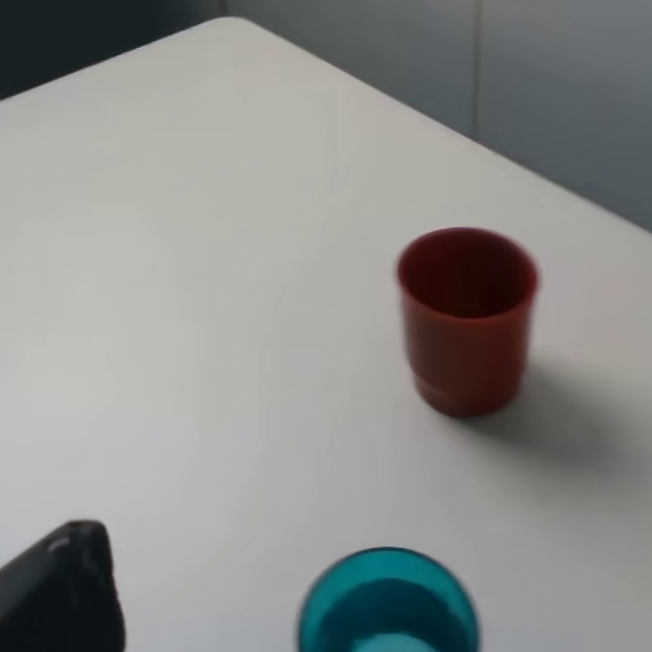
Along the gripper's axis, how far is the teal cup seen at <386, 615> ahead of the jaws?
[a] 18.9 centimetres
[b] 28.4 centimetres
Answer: [a]
